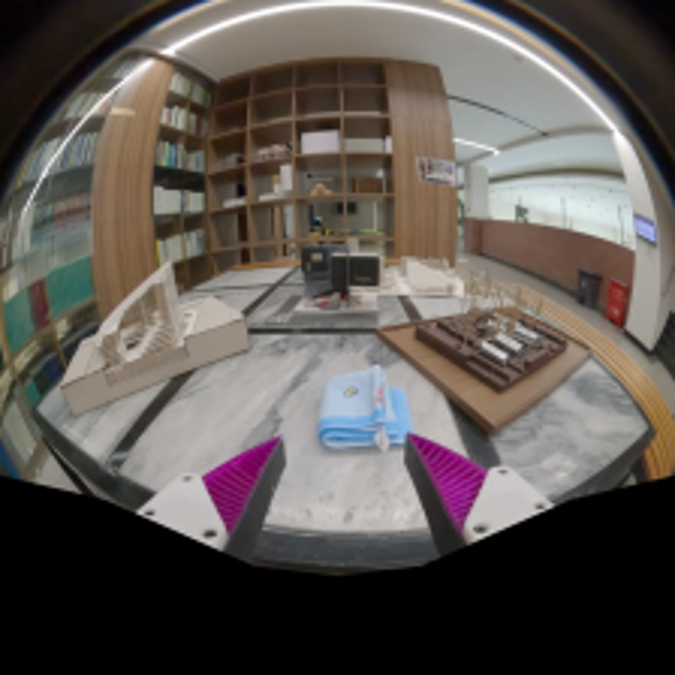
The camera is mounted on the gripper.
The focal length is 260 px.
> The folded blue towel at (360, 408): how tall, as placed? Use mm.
65mm
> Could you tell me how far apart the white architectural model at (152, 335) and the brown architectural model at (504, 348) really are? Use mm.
808mm
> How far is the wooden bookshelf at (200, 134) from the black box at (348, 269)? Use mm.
3031mm
